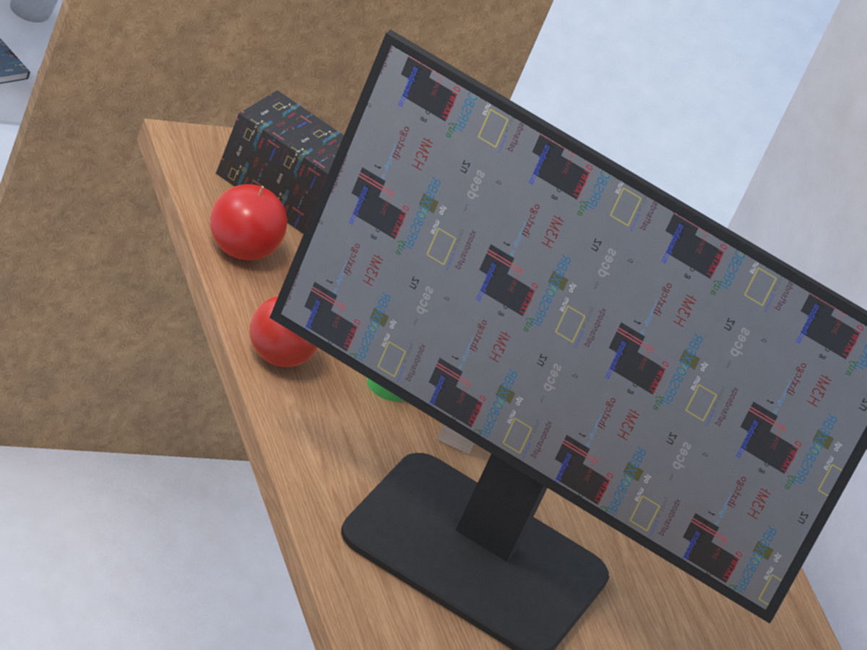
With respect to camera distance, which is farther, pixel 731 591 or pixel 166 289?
pixel 166 289

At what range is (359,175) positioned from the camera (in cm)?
315.3

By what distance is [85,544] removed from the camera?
4165 mm

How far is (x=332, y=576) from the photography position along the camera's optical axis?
3.198 meters

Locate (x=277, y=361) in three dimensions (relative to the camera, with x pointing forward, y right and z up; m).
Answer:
(3.378, -0.145, -0.034)

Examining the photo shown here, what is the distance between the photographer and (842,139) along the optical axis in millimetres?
3784

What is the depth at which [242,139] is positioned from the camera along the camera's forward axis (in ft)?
11.712

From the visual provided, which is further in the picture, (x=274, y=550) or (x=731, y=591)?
(x=274, y=550)

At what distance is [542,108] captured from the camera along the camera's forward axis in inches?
205.06

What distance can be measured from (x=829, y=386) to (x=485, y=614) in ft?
1.283

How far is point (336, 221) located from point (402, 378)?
6.14 inches

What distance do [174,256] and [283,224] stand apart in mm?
652

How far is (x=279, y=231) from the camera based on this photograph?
348.3 centimetres

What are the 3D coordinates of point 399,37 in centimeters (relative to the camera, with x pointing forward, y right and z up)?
(307.8, -2.8, 24.3)

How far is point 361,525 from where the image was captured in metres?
3.250

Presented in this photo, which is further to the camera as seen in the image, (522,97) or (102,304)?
(522,97)

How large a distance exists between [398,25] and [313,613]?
1.003 m
